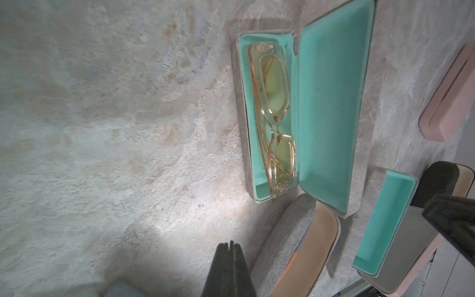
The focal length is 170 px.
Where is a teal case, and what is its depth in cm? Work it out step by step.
Location: (399, 185)
Endpoints: (366, 273), (403, 173)
Size in pixels = sqrt((403 - 366)**2 + (273 - 173)**2) = 107 px
Actual size ~ 16.0 cm
Distance = focal length * actual size / size in pixels = 170 * 16.0 / 107 = 25.4 cm
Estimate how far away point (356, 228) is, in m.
0.219
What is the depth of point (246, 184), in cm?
20.0
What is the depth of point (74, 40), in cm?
11.9
